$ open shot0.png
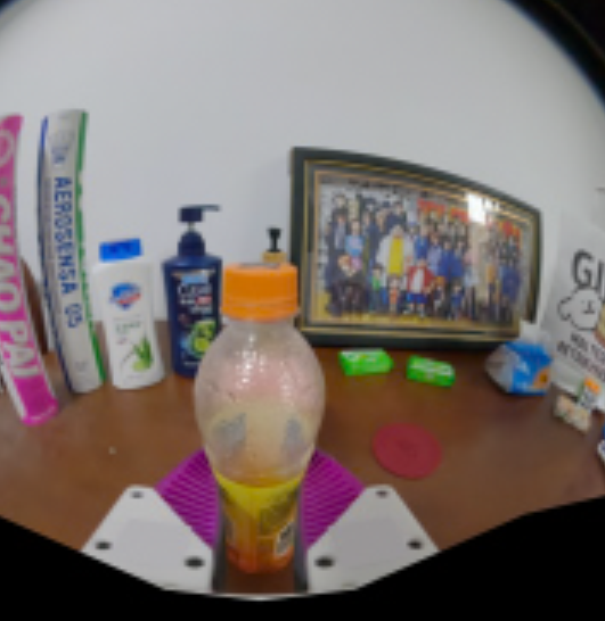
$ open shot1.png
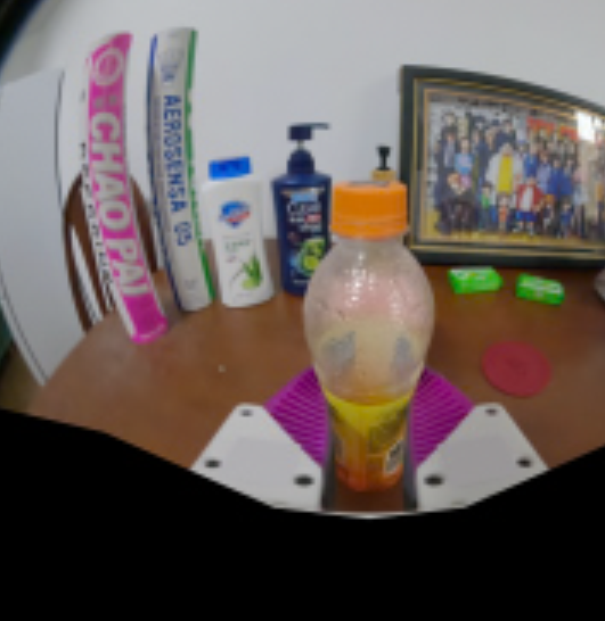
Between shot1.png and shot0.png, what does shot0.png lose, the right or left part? left
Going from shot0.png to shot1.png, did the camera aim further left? yes
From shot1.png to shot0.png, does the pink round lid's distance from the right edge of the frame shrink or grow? grow
